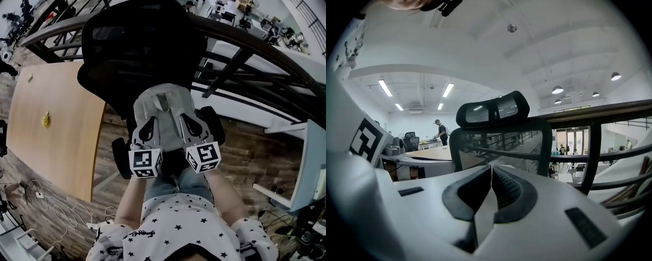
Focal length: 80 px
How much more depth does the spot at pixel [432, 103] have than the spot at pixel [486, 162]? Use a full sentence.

Seen from the camera, the spot at pixel [432, 103] lies further off than the spot at pixel [486, 162] by about 4.36 m.

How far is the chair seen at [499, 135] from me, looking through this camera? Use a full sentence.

In camera coordinates, the chair seen at [499, 135] has a depth of 0.37 m.

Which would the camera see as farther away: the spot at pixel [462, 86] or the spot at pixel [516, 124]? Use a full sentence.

Comparing the spot at pixel [462, 86] with the spot at pixel [516, 124], the object at greater depth is the spot at pixel [462, 86].

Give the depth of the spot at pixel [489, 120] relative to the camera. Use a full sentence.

The depth at the spot at pixel [489, 120] is 0.39 m.

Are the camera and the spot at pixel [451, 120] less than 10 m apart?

yes

